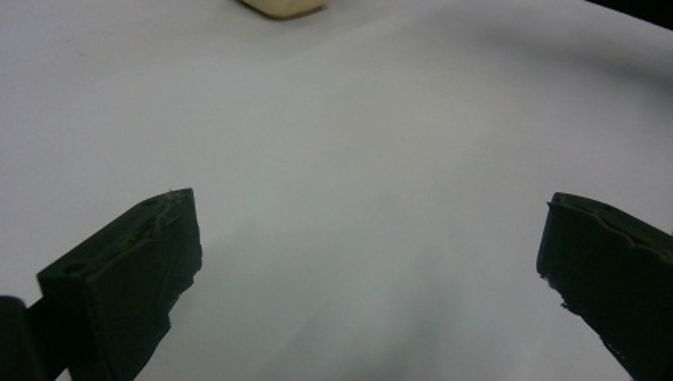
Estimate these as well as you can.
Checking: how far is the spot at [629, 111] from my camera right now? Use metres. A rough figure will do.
0.28
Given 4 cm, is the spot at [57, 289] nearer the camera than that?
No
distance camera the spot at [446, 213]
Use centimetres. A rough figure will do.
19
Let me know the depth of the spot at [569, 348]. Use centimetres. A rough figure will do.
15
